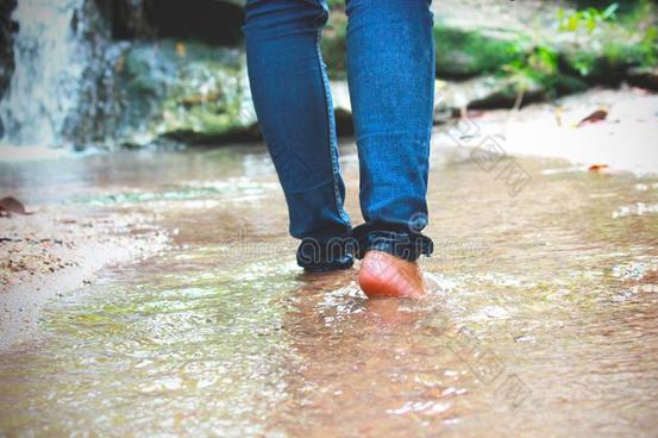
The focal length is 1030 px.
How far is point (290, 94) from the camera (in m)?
1.77
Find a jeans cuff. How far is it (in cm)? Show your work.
Pixel: (392, 242)
Edge pixels: (353, 236), (432, 246)
Size in pixels = √((432 - 353)² + (246 - 236)²) = 80 px
Actual size ≈ 12.5 cm
Depth = focal length · actual size / size in pixels = 1030 · 12.5 / 80 = 160.9 cm
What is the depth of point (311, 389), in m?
1.28
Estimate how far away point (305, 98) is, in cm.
177.4
